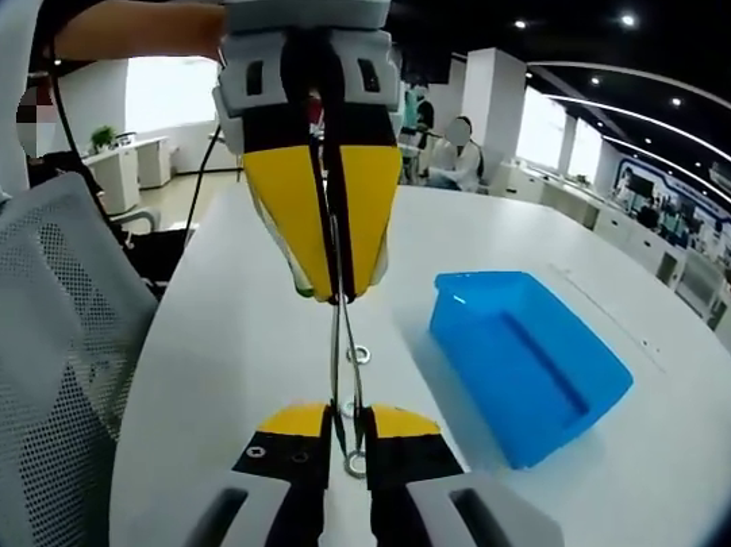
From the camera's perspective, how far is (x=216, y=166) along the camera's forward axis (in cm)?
366.1

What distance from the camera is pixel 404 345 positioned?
23.2cm

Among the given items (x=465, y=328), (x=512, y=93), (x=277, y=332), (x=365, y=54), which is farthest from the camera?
(x=512, y=93)

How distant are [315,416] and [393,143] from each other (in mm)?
97

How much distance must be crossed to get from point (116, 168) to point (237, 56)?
337.4 centimetres

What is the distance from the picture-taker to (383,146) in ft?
0.285

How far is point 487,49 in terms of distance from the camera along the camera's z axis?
9.821 feet

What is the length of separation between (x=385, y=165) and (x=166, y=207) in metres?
3.255

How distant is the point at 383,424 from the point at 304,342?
0.465 feet

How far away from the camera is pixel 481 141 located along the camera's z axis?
3.623 m

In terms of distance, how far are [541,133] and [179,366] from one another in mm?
5903

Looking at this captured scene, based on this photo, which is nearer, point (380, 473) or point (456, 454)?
point (380, 473)

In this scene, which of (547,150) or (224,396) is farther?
(547,150)

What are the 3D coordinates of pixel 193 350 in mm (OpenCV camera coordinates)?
(-133, 60, 189)

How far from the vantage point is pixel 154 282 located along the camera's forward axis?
1.884 feet

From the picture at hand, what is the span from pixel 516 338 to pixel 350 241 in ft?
0.798

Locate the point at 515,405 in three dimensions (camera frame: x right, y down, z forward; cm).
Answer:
(9.3, 8.0, 14.4)

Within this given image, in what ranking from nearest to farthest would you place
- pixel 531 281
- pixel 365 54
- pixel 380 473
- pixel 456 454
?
1. pixel 380 473
2. pixel 365 54
3. pixel 456 454
4. pixel 531 281

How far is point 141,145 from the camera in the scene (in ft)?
8.280

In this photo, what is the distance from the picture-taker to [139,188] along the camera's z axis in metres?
2.962

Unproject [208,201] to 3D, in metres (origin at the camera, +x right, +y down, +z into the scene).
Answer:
(-1.638, -0.764, 2.624)

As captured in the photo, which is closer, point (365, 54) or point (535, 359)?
point (365, 54)

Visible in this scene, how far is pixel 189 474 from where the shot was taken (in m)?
0.107
